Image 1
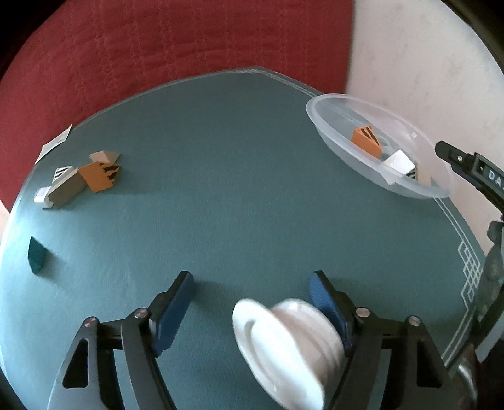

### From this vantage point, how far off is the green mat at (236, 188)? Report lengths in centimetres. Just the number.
16.4

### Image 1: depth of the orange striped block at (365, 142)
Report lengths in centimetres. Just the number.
17.3

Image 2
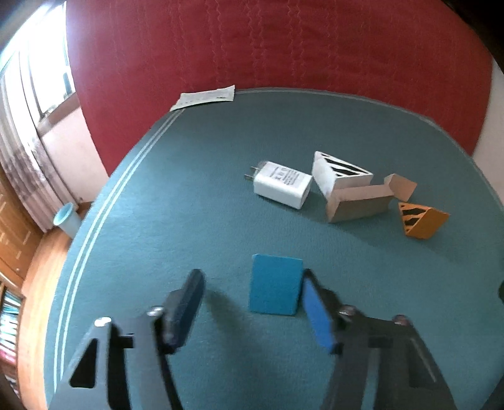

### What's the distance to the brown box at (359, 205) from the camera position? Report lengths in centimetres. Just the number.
13.3

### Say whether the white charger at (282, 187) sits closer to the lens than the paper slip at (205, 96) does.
Yes.

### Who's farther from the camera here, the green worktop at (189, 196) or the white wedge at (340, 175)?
green worktop

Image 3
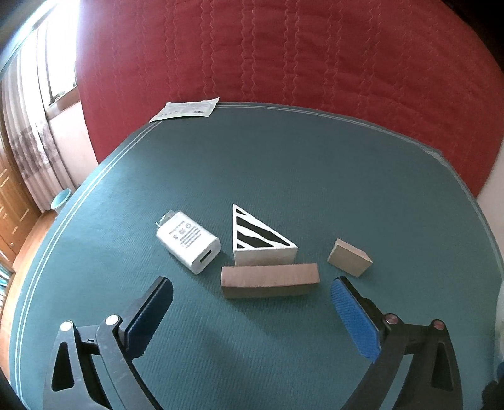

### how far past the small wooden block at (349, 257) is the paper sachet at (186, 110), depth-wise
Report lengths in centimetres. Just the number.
22.5

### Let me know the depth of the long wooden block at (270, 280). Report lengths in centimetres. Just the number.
10.7

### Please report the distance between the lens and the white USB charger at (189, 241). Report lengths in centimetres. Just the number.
12.8

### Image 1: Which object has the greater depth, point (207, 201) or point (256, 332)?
point (207, 201)

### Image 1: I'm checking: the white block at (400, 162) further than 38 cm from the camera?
No.

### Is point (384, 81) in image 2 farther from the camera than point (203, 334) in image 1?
Yes.

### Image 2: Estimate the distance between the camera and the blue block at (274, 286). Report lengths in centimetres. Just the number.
10.5

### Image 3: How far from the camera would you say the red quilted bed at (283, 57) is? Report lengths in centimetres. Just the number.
31.8

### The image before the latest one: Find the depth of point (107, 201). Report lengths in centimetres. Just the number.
18.9

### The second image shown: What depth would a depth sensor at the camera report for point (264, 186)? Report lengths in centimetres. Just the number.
15.7

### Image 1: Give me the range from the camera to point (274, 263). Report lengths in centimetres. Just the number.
12.5

